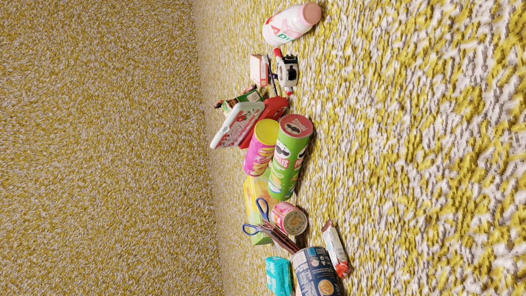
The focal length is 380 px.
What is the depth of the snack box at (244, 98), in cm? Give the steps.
Opposite edges: (221, 109), (259, 93)
True size across the view: about 12.0 cm
Apparent size = sqrt((259 - 221)^2 + (109 - 93)^2) = 41 px
Distance from the camera = focal length * true size / apparent size = 380 * 12.0 / 41 = 111.2 cm
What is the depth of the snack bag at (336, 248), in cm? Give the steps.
Opposite edges: (325, 222), (346, 276)
True size across the view: about 10.8 cm
Apparent size = sqrt((346 - 325)^2 + (276 - 222)^2) = 58 px
Distance from the camera = focal length * true size / apparent size = 380 * 10.8 / 58 = 70.8 cm
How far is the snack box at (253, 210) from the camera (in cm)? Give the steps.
Opposite edges: (258, 176), (267, 243)
True size across the view: about 21.0 cm
Apparent size = sqrt((267 - 258)^2 + (243 - 176)^2) = 68 px
Distance from the camera = focal length * true size / apparent size = 380 * 21.0 / 68 = 117.4 cm
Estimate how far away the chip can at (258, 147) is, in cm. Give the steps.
Opposite edges: (271, 119), (252, 176)
True size across the view: about 15.8 cm
Apparent size = sqrt((271 - 252)^2 + (176 - 119)^2) = 60 px
Distance from the camera = focal length * true size / apparent size = 380 * 15.8 / 60 = 100.1 cm
